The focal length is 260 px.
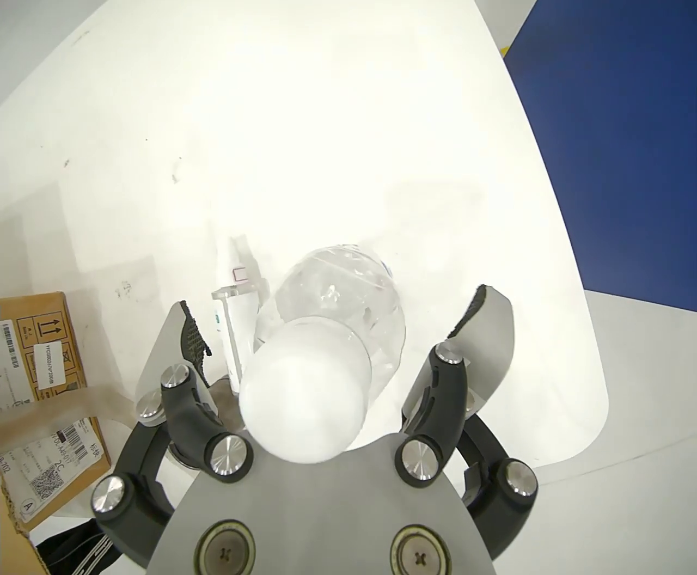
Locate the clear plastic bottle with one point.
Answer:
(332, 326)

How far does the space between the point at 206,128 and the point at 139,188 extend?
0.096 m

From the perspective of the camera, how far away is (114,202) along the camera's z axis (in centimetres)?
27.5

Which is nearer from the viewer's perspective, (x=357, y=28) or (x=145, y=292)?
(x=357, y=28)

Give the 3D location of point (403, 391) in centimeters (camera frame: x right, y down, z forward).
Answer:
(6.2, 10.0, 23.4)

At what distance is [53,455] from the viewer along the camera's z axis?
24.3cm

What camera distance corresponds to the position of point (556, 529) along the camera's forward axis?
85.0 cm

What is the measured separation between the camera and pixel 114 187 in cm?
27.3

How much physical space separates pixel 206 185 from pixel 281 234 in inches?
3.52

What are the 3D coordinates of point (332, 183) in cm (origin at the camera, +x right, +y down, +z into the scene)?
(-0.1, -8.4, 22.8)

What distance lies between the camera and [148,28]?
24.4 cm

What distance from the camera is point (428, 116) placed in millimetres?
205

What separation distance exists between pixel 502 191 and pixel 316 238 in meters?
0.159

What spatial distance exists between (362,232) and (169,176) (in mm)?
200

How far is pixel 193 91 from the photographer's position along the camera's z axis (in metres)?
0.243

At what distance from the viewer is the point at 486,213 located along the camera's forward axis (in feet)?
0.673

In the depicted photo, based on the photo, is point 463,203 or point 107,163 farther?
point 107,163
